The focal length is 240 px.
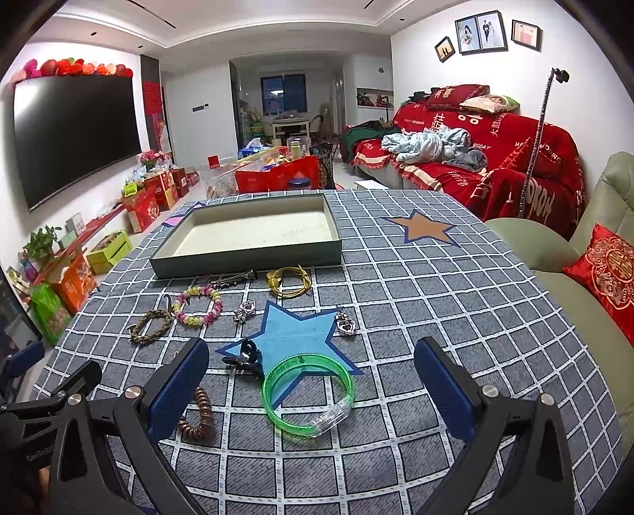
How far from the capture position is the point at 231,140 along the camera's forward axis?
420.4cm

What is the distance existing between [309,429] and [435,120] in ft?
8.444

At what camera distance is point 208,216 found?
48.8 cm

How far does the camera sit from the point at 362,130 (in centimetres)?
258.1

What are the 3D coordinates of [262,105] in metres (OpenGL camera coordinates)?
(-1.181, 4.054, -4.887)

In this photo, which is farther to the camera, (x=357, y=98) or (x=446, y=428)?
(x=357, y=98)

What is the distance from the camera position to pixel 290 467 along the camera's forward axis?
13.4 cm

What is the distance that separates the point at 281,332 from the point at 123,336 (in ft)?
0.689

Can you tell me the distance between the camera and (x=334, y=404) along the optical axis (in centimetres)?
17.8

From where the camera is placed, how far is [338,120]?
16.864 feet

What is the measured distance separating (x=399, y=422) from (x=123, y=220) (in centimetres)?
253.0

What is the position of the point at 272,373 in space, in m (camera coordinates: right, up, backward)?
(-0.032, -0.087, -0.192)

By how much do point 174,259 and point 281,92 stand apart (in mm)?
6243

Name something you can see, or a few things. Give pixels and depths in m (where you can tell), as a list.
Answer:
- checked desk (456, 317): 0.240 m
- empty grey tray (254, 254): 0.320 m
- green bangle (307, 390)

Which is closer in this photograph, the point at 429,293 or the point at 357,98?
the point at 429,293

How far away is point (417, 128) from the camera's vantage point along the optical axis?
212.2 cm

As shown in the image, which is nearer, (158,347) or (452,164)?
(158,347)

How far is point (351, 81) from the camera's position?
12.302 ft
